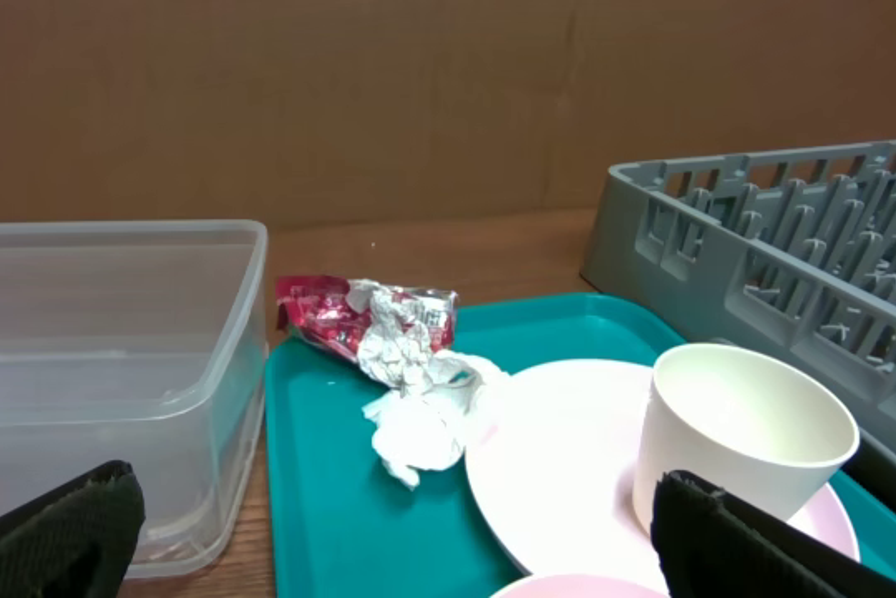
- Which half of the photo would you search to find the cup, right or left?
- Right.
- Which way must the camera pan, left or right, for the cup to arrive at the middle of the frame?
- Right.
